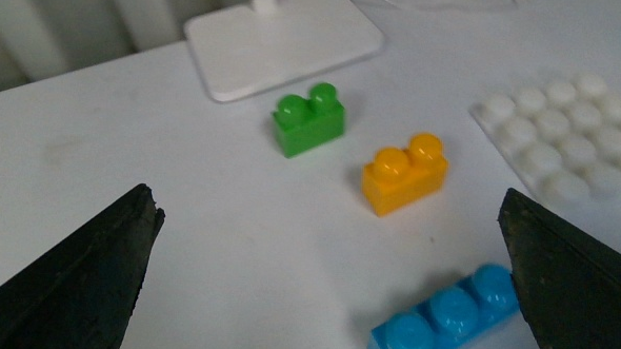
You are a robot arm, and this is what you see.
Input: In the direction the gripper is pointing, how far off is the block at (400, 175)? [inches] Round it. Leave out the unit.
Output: 8
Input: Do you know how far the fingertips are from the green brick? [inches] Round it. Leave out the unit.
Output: 12
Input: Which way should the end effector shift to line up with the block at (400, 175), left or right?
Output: right
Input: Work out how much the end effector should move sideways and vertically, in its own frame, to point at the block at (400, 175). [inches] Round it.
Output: 3 to the right; 6 down
